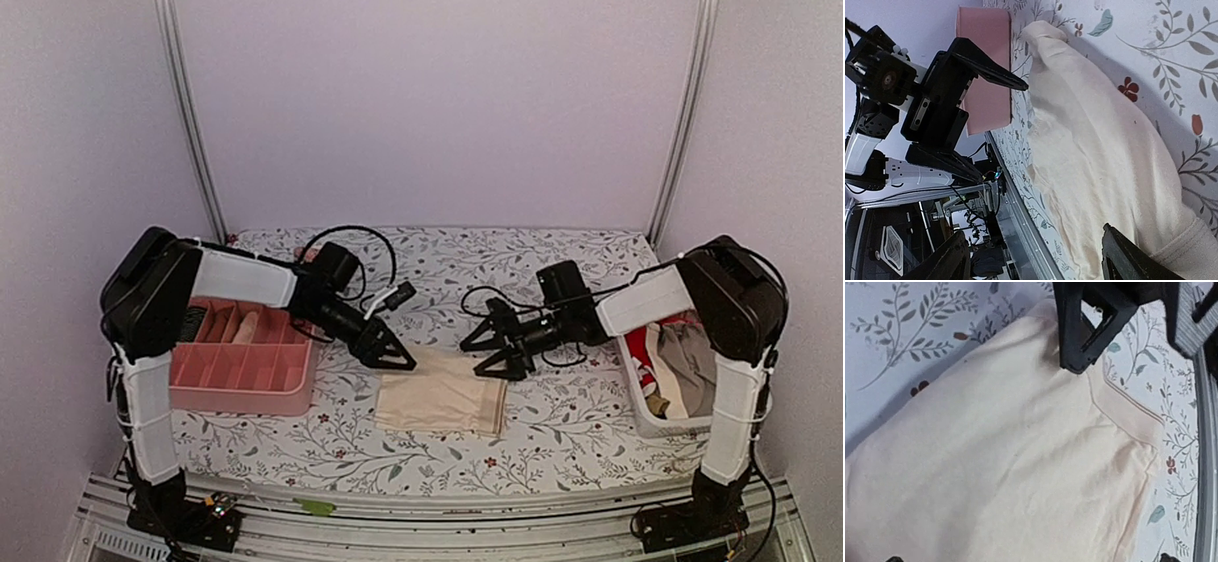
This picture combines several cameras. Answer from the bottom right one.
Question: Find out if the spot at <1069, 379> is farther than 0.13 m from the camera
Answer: yep

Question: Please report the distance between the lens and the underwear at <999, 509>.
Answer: Looks like 15.6 cm.

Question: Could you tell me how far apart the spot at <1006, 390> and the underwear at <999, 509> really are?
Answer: Estimated: 6.8 cm.

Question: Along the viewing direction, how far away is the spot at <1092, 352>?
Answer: Estimated at 17.8 cm.

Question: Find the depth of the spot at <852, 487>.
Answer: 11.9 cm or so.

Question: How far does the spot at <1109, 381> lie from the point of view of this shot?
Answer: I'd say 24.7 cm.

